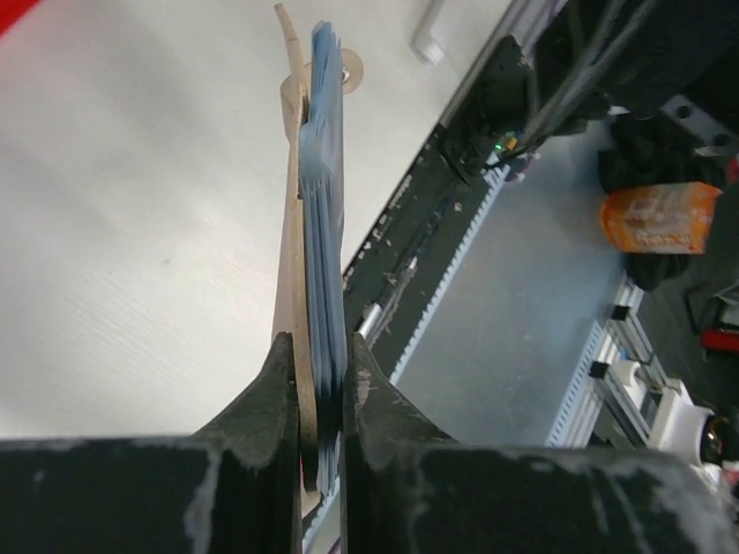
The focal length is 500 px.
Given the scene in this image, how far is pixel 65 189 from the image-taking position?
31.8 cm

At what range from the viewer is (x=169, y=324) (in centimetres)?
37.2

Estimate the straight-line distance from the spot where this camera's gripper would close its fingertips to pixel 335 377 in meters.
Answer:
0.044

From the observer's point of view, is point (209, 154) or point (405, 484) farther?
point (209, 154)

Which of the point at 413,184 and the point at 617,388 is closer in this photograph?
the point at 413,184

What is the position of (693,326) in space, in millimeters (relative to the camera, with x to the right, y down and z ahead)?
(2330, 356, 3776)

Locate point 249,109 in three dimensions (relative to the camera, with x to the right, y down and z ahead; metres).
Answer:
(-0.099, -0.139, 0.407)

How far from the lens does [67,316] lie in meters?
0.324

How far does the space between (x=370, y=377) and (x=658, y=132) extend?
2.841ft

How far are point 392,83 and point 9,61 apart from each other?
336mm

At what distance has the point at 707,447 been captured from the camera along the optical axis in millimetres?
949

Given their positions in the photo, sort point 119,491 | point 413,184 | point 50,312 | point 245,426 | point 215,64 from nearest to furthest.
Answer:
point 119,491 → point 245,426 → point 50,312 → point 215,64 → point 413,184

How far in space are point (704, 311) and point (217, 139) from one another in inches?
174.12

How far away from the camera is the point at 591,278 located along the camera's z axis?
2.708 feet

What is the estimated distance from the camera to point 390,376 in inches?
20.88

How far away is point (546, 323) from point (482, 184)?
9.81 inches

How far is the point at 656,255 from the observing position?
0.884 m

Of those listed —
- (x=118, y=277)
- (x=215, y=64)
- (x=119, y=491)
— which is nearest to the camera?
(x=119, y=491)

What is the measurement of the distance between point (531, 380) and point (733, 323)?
4114 millimetres

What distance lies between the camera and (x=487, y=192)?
24.70 inches

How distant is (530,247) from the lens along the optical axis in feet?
2.304

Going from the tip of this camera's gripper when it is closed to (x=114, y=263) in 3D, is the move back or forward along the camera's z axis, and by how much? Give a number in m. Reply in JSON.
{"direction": "forward", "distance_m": 0.194}

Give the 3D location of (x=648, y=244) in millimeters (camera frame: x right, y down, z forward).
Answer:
(427, -50, 800)

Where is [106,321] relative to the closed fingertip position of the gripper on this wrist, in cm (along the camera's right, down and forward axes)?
(-17.3, 1.3, 19.3)

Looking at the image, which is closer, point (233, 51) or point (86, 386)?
point (86, 386)

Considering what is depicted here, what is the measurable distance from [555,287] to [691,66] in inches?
22.39

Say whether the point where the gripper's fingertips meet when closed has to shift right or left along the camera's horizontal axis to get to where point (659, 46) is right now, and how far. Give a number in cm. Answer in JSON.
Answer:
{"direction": "right", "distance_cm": 13.1}
